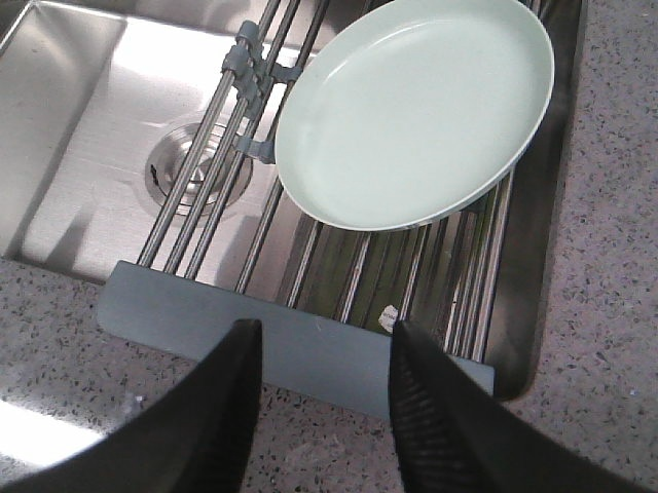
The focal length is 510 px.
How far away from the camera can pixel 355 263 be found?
0.341 m

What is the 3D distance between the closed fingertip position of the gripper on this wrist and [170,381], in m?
0.153

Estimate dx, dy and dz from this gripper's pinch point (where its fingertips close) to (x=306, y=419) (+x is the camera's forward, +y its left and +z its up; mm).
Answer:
(116, 10, -57)

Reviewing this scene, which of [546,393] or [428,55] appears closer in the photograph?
[546,393]

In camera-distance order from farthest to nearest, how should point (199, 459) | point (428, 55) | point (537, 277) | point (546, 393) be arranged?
point (428, 55) > point (537, 277) > point (546, 393) > point (199, 459)

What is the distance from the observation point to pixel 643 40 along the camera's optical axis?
0.306 metres

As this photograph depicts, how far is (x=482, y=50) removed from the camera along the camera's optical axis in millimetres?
327

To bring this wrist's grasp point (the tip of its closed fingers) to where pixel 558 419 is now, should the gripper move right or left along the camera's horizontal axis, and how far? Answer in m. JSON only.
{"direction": "right", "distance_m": 0.102}

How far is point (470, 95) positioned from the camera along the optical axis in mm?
325

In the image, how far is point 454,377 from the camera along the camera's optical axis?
0.091 m

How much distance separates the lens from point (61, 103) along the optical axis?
0.564m

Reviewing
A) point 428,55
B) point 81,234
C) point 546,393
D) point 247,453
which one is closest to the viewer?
point 247,453

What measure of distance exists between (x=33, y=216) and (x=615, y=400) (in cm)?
51.2

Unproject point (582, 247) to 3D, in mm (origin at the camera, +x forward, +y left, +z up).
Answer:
(258, -127, -8)

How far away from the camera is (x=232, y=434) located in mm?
89

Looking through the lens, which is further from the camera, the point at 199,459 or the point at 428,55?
the point at 428,55

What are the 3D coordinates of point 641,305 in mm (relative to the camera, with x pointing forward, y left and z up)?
(245, -148, -36)

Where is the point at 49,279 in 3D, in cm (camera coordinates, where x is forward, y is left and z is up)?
(26.9, 14.5, -2.6)

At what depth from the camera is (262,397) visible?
24.0 cm

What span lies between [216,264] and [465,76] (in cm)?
28.7

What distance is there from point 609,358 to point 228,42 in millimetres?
497

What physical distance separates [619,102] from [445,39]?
0.115 metres

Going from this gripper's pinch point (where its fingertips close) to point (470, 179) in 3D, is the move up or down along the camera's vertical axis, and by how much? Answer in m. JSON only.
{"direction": "up", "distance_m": 0.059}

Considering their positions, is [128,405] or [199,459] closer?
[199,459]

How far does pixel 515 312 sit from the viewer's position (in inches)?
10.98

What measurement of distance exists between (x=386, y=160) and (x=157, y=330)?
0.177 meters

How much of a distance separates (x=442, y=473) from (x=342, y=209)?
0.827 feet
